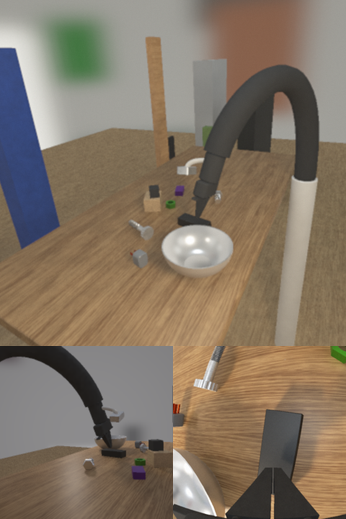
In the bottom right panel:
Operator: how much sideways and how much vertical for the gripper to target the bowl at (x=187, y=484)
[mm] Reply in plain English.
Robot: 179 millimeters to the left and 94 millimeters down, then it's aligned.
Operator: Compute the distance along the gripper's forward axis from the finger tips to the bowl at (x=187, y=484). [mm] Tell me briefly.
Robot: 65 millimeters from the fingertips.
